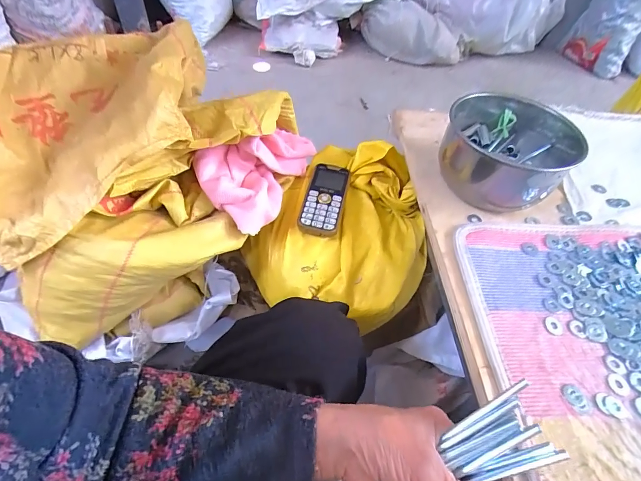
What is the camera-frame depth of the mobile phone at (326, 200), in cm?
52.1
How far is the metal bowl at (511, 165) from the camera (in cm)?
46.9
